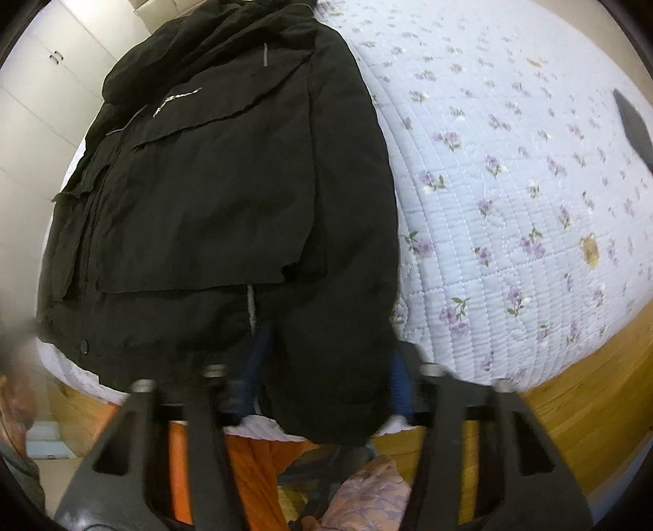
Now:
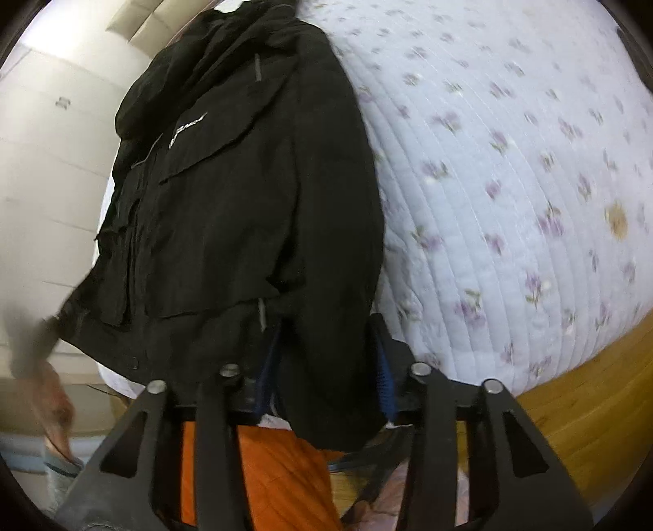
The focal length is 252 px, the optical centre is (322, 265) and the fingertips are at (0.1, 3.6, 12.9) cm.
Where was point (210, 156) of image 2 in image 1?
[196, 127]
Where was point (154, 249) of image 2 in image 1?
[115, 218]
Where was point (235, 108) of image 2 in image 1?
[234, 88]
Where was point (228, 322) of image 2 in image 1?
[196, 307]
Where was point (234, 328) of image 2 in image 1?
[204, 315]
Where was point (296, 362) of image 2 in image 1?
[277, 360]
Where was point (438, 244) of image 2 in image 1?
[430, 250]
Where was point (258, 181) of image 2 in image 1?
[251, 164]
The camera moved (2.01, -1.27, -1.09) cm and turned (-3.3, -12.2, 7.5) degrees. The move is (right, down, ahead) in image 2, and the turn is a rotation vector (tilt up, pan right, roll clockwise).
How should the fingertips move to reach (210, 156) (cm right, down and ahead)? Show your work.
Same point in image 1: (196, 127)
Lens distortion: too large to triangulate
Depth ≈ 19.1 cm
Right of the camera ≈ -9.8 cm
Down from the camera ≈ -9.5 cm
From the fingertips = (right, down, depth) − fingertips = (-9.8, -9.5, 19.1) − (0.1, 3.6, 12.9) = (-9.9, -13.1, 6.2) cm
Would closing now pinch that exact spot? no
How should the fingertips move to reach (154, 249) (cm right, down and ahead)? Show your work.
Same point in image 1: (115, 218)
Lens distortion: too large to triangulate
Depth ≈ 20.7 cm
Right of the camera ≈ -16.6 cm
Down from the camera ≈ -1.6 cm
From the fingertips = (right, down, depth) − fingertips = (-16.6, -1.6, 20.7) − (0.1, 3.6, 12.9) = (-16.7, -5.2, 7.8) cm
Would closing now pinch that exact spot? no
